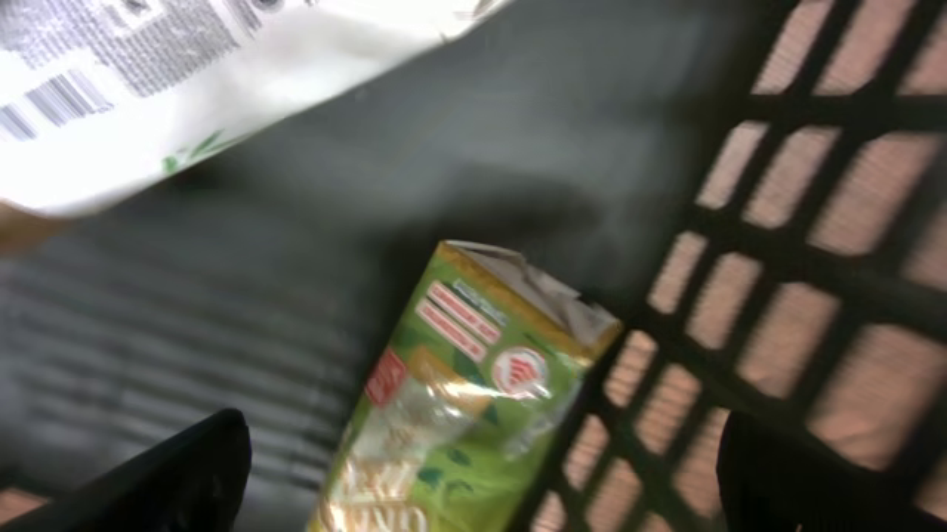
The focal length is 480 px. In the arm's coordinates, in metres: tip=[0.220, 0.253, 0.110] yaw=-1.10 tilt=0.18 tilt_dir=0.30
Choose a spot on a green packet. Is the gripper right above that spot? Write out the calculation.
Green packet: at (497, 345)
Where the gripper would land: (466, 323)
Error right in the picture ≈ 0.009 m
Error up in the picture ≈ -0.006 m
Picture right, in the arm's axes = (cos(yaw), sin(yaw)) = (cos(-1.10), sin(-1.10)) = (0.454, -0.891)
Picture up, in the arm's axes = (-sin(yaw), cos(yaw)) = (0.891, 0.454)
Move = error right × picture right + error up × picture up = 0.009 × (0.454, -0.891) + (-0.006) × (0.891, 0.454) = (-0.001, -0.011) m
Target = tip + move = (0.220, 0.253) + (-0.001, -0.011) = (0.219, 0.242) m
Distance to move = √((-0.001)² + (-0.011)²) = 0.011 m
Lined up (within 0.02 m)? 0.011 < 0.02, so yes
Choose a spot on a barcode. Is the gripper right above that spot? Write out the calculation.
Barcode: at (67, 98)
Where the gripper would land: (466, 323)
Error right in the picture ≈ -0.104 m
Error up in the picture ≈ 0.066 m
Picture right, in the arm's axes = (cos(yaw), sin(yaw)) = (cos(-1.10), sin(-1.10)) = (0.454, -0.891)
Picture up, in the arm's axes = (-sin(yaw), cos(yaw)) = (0.891, 0.454)
Move = error right × picture right + error up × picture up = -0.104 × (0.454, -0.891) + 0.066 × (0.891, 0.454) = (0.012, 0.123) m
Target = tip + move = (0.220, 0.253) + (0.012, 0.123) = (0.232, 0.376) m
Distance to move = √(0.012² + 0.123²) = 0.124 m
Lined up (within 0.02 m)? 0.124 ≥ 0.02, so no
